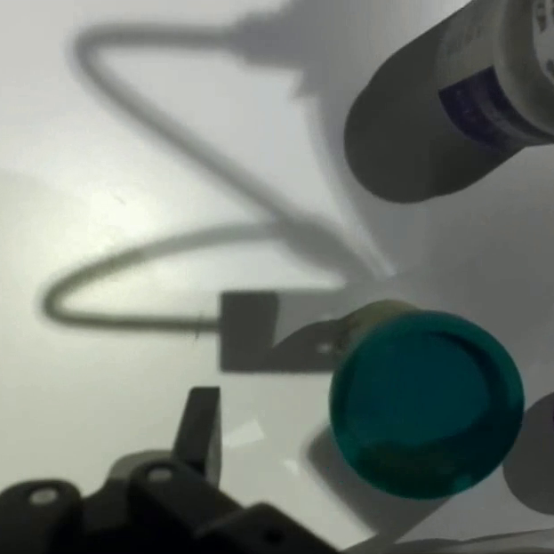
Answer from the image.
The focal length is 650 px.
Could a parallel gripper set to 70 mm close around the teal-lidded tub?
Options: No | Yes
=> Yes
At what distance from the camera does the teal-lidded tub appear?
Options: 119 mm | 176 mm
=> 176 mm
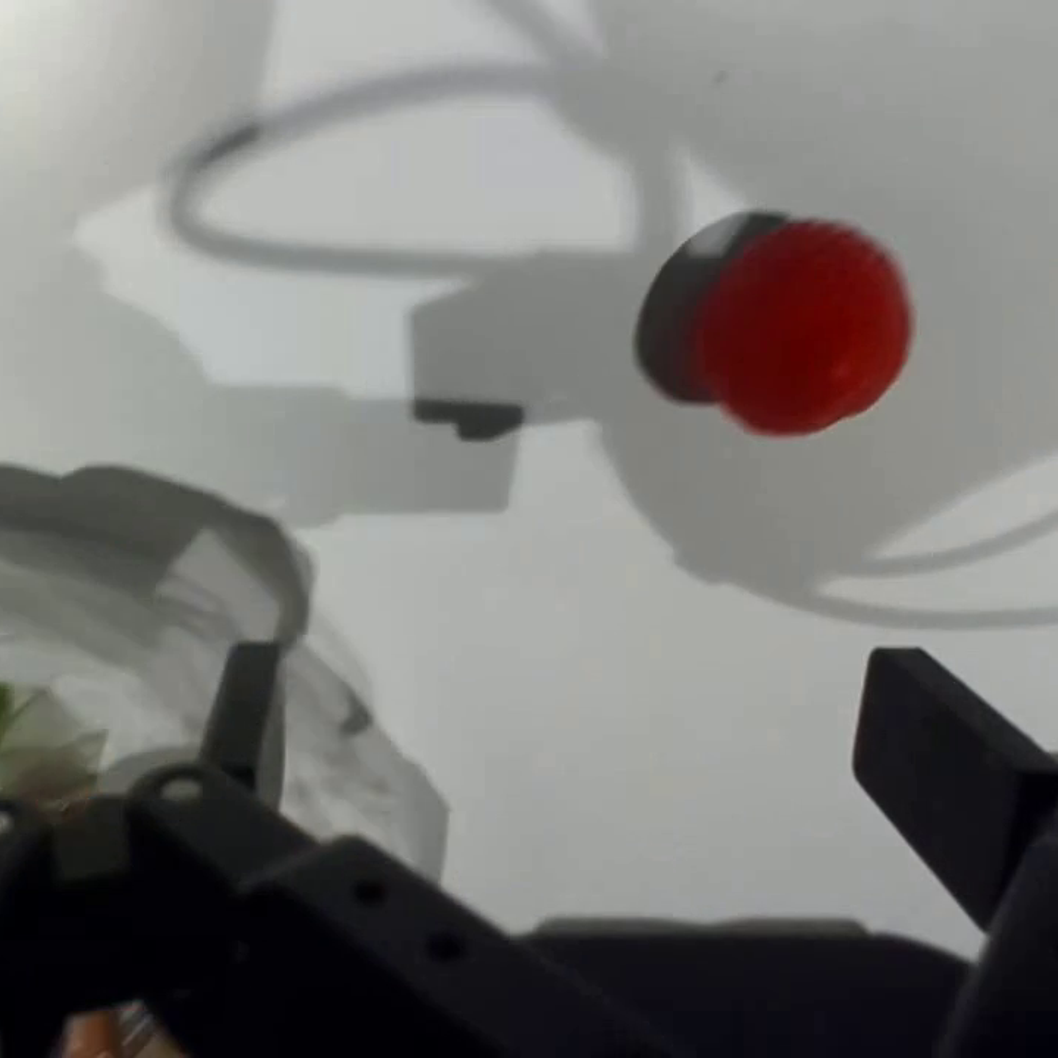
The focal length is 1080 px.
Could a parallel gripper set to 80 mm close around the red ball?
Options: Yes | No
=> Yes
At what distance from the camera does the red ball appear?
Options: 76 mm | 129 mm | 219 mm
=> 219 mm
